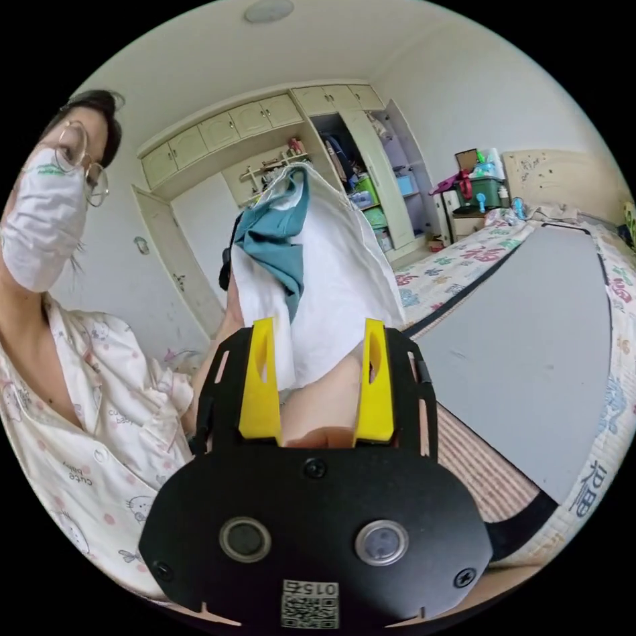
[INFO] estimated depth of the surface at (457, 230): 238.8 centimetres
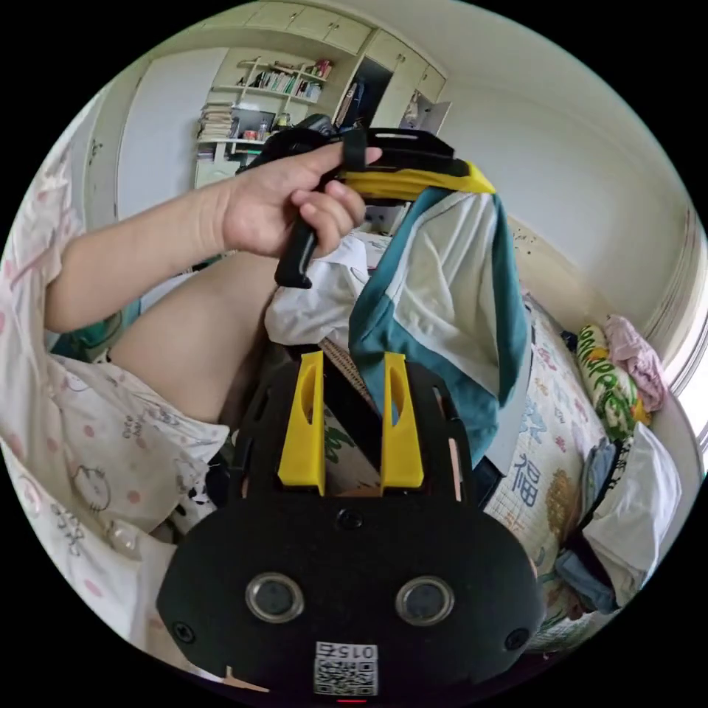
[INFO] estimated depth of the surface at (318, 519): 4.4 centimetres
